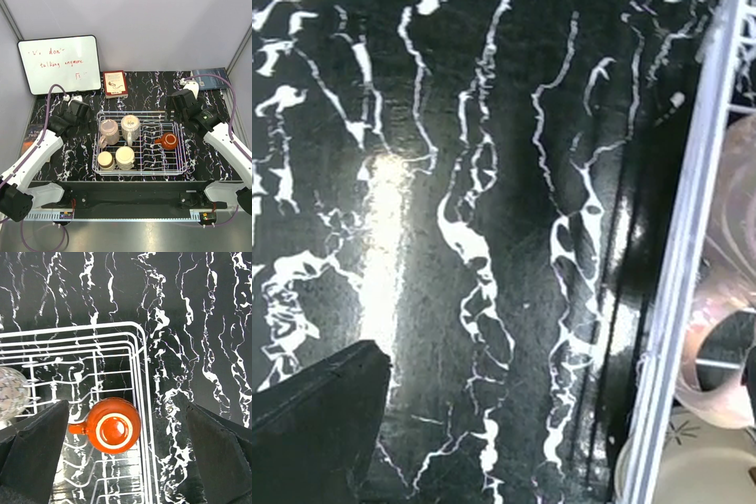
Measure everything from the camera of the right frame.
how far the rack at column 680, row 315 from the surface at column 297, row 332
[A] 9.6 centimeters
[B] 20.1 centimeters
B
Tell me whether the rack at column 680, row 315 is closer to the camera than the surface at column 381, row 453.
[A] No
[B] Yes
B
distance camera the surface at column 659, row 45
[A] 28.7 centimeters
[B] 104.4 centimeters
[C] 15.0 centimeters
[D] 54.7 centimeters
A
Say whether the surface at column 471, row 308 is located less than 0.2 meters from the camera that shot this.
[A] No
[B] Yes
A
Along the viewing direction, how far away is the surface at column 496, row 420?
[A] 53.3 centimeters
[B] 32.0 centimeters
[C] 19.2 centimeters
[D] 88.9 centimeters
B
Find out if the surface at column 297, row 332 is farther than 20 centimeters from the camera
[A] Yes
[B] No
A
